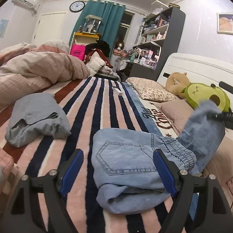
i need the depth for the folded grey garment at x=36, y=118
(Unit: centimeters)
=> Around 27.7 cm.
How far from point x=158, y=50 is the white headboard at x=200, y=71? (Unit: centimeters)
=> approx 125.1 cm
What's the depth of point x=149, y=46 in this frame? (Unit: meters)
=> Its depth is about 1.789 m.
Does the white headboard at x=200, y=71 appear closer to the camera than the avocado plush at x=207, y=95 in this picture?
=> Nope.
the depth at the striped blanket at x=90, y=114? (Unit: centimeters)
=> It's 44.9 cm away.
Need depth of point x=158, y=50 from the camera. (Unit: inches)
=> I'd estimate 66.5 in.
